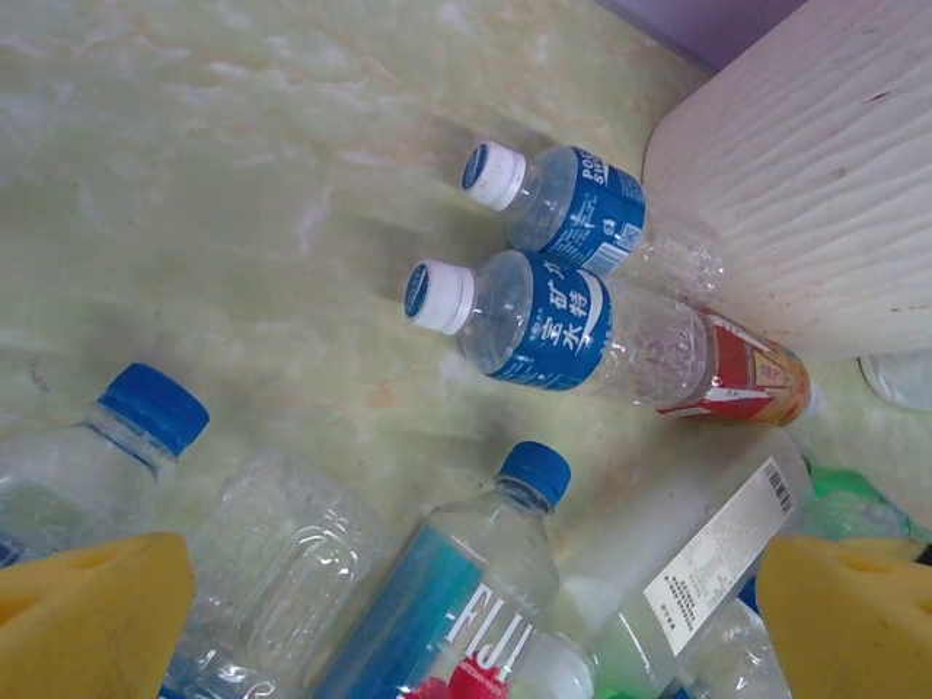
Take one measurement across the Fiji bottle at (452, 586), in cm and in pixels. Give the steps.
Actual size ~ 6.3 cm
Endpoints: (401, 553), (532, 639)
Size in pixels = sqrt((532 - 401)**2 + (639 - 553)**2) = 157 px
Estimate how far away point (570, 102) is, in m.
0.39
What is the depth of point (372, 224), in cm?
28.6
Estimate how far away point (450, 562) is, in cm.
21.9
